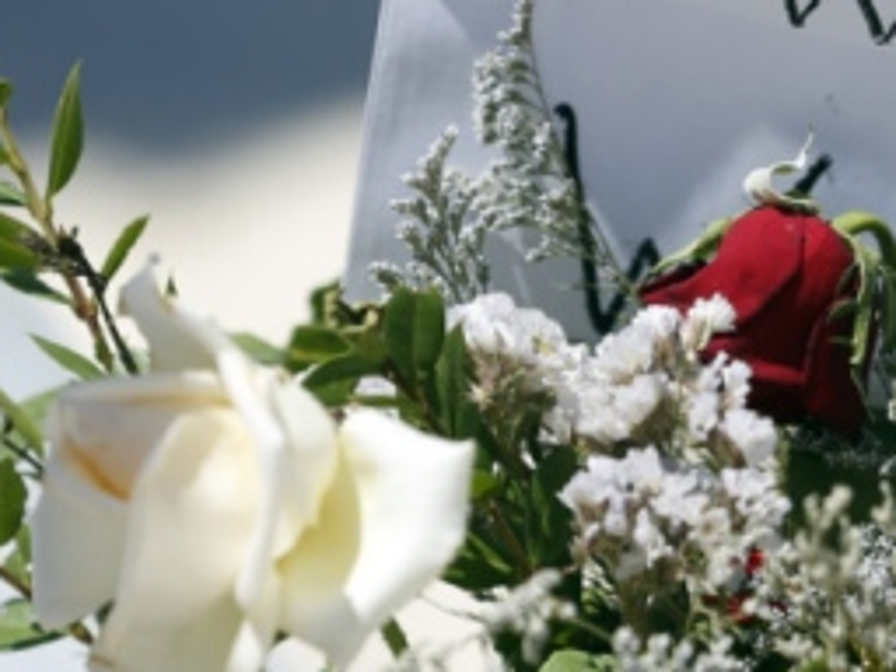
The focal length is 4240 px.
The estimated depth of the white petal near 183,600 from the camera is 61.2cm.
The estimated depth of the white rose near 225,526 from the camera is 61.4cm.
The estimated depth of the point at 883,218 from the camera is 74.5cm.
The estimated depth of the point at 271,449 from the camera is 59.9cm.
